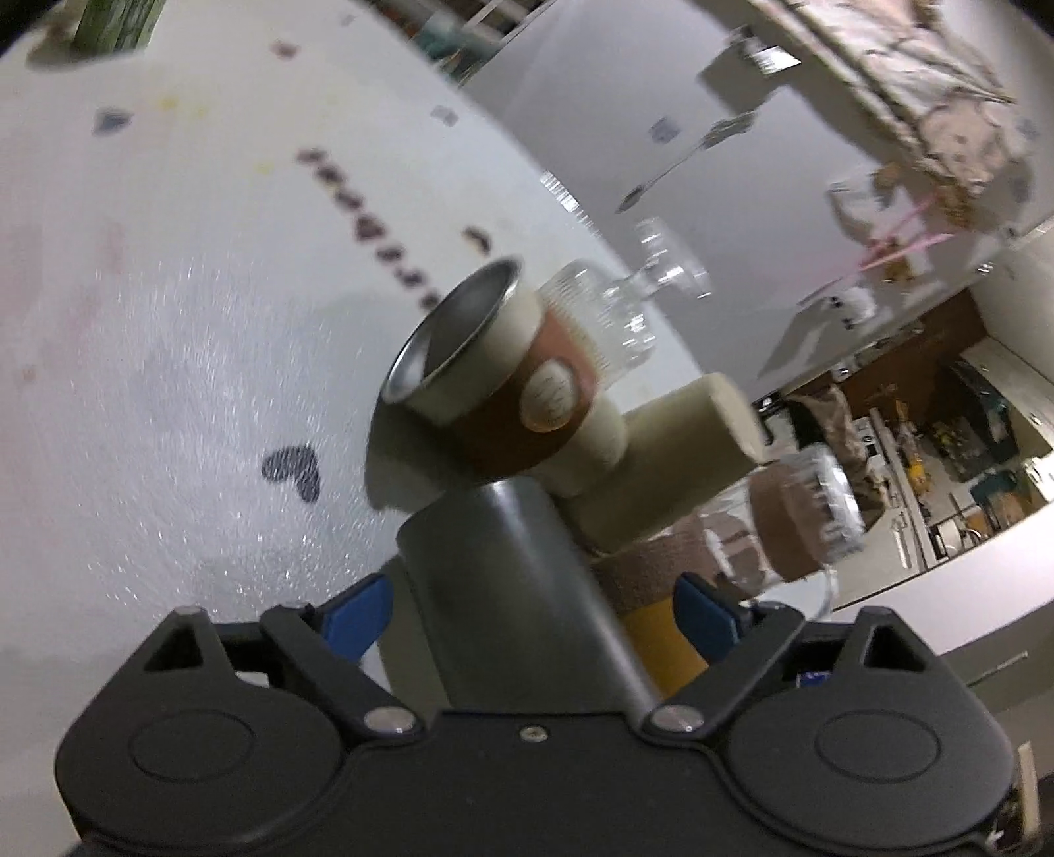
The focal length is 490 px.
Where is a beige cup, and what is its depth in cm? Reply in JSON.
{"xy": [492, 367], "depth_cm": 17.3}
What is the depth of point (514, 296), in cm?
17.7
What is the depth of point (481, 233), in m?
0.360
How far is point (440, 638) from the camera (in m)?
0.148
